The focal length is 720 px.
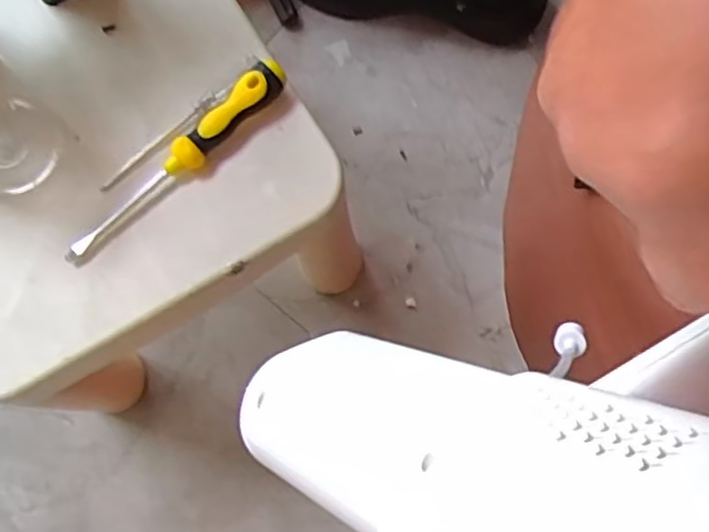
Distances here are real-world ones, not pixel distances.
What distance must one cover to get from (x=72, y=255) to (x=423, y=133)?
362 mm

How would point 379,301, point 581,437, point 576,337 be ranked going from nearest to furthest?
point 581,437, point 576,337, point 379,301

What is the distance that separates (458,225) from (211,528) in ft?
1.096

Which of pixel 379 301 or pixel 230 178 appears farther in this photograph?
pixel 379 301

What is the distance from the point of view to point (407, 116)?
67.1cm

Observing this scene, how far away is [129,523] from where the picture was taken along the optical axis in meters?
0.597

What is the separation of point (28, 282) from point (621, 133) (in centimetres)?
35.7

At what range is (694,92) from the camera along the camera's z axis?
0.127 m

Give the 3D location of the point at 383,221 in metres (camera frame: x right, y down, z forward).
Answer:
(0.026, -0.040, 0.651)

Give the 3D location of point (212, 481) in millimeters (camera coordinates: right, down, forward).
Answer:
(-119, 181, 604)

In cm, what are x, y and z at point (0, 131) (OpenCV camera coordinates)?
(-20.8, -7.9, 42.4)

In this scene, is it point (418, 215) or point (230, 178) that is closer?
point (230, 178)

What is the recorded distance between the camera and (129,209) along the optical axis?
416 mm

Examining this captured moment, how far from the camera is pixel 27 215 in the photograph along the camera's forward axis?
16.32 inches

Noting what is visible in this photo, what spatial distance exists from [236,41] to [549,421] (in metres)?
0.327

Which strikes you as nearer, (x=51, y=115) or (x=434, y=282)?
(x=51, y=115)

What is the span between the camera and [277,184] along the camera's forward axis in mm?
425

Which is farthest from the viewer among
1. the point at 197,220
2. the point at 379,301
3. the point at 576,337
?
the point at 379,301

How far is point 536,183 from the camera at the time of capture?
0.588 metres

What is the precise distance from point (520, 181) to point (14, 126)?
37.6 cm

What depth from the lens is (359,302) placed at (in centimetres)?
64.4

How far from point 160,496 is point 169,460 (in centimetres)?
2.9

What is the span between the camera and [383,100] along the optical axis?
0.673m
